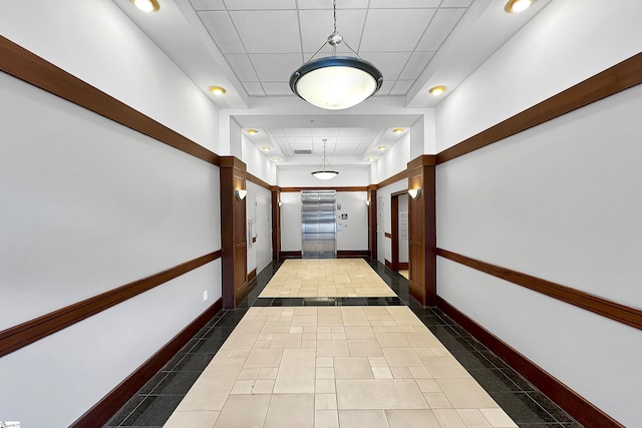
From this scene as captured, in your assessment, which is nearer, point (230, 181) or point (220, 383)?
point (220, 383)

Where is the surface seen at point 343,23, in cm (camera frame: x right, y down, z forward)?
(24, -205, 277)

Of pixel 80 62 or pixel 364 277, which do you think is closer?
pixel 80 62

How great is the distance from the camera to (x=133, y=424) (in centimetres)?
203

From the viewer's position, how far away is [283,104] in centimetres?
441

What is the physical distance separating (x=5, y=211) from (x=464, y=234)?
4.39 metres

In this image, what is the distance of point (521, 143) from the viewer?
2602 mm

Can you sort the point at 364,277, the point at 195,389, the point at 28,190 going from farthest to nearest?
the point at 364,277 > the point at 195,389 > the point at 28,190

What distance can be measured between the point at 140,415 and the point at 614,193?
3958mm

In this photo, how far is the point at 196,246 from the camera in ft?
11.8

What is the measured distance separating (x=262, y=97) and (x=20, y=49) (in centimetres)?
320

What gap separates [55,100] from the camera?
1.72 metres

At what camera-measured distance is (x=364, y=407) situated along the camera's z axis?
217 cm

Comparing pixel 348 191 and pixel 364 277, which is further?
pixel 348 191

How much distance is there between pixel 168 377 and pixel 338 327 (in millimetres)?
2118

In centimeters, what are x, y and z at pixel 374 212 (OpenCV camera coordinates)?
(189, -4, 906)

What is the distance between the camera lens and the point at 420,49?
3230 millimetres

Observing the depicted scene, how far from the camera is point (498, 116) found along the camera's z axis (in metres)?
2.96

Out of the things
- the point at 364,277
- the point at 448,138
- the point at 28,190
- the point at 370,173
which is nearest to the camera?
the point at 28,190

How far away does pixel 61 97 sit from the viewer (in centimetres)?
176

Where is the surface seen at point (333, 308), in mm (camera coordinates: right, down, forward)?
(217, 1633, 4465)

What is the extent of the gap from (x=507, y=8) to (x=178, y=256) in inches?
166

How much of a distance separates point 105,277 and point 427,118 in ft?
16.0
